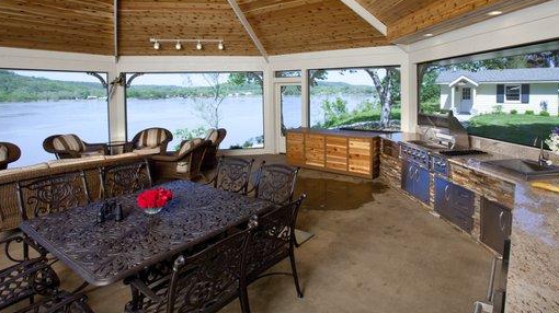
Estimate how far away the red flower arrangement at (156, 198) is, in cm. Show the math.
Edge pixels: (136, 201), (173, 195)
Physical span ≈ 28.1 cm
Span in the image = √((173 − 136)² + (201 − 195)²) = 37 px
Focal length ≈ 320 px
Depth = focal length × physical span / span in the image = 320 × 28.1 / 37 = 243.0 cm
